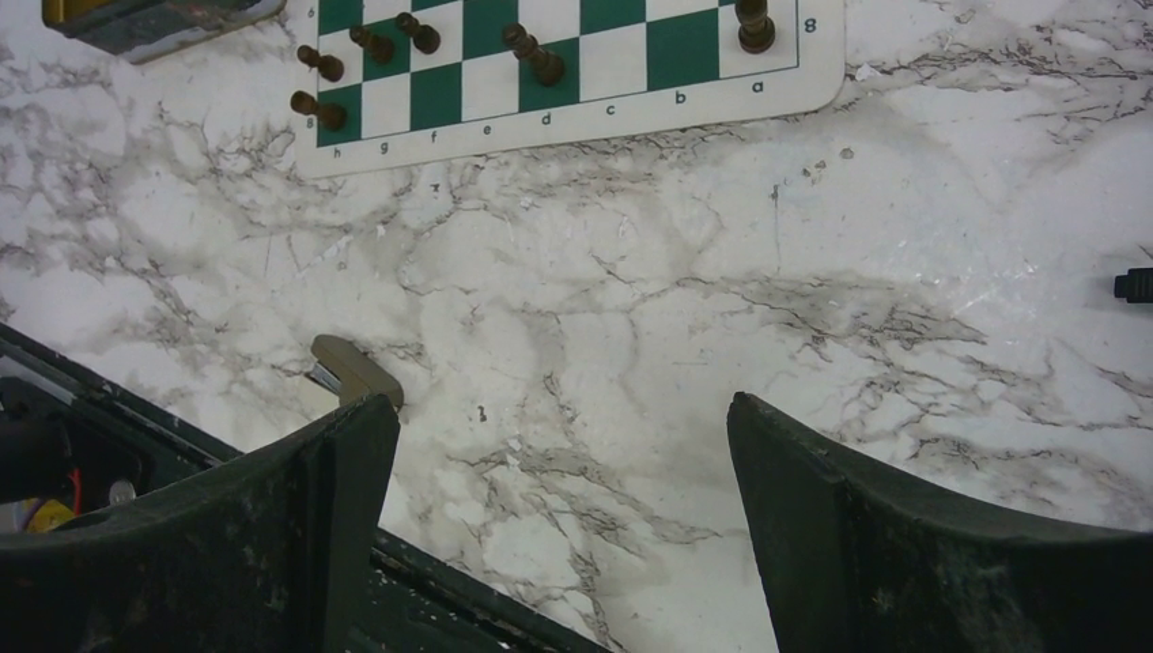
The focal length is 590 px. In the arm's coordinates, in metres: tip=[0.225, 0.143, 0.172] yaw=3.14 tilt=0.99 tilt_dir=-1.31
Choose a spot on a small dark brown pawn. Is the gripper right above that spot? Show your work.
Small dark brown pawn: pixel (426, 37)
Going straight down, the gripper lands at: (688, 386)
Gap right in the picture ≈ -0.144 m
Gap up in the picture ≈ 0.205 m
Picture right, in the arm's axes = (cos(yaw), sin(yaw)) = (cos(3.14), sin(3.14)) = (-1.000, 0.002)
Picture up, in the arm's axes = (-sin(yaw), cos(yaw)) = (-0.002, -1.000)
Move = gap right · picture right + gap up · picture up = -0.144 · (-1.000, 0.002) + 0.205 · (-0.002, -1.000) = (0.144, -0.205) m
Target = tip + move = (0.225, 0.143) + (0.144, -0.205) = (0.369, -0.062) m
Length of the move = √(0.144² + (-0.205)²) = 0.251 m
Lined up (within 0.02 m)? 0.251 ≥ 0.02, so no
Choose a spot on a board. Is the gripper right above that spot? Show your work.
Board: pixel (662, 74)
Going straight down, the gripper lands at: (688, 386)
Gap right in the picture ≈ -0.007 m
Gap up in the picture ≈ 0.160 m
Picture right, in the arm's axes = (cos(yaw), sin(yaw)) = (cos(3.14), sin(3.14)) = (-1.000, 0.002)
Picture up, in the arm's axes = (-sin(yaw), cos(yaw)) = (-0.002, -1.000)
Move = gap right · picture right + gap up · picture up = -0.007 · (-1.000, 0.002) + 0.160 · (-0.002, -1.000) = (0.007, -0.160) m
Target = tip + move = (0.225, 0.143) + (0.007, -0.160) = (0.232, -0.017) m
Length of the move = √(0.007² + (-0.160)²) = 0.160 m
Lined up (within 0.02 m)? 0.160 ≥ 0.02, so no
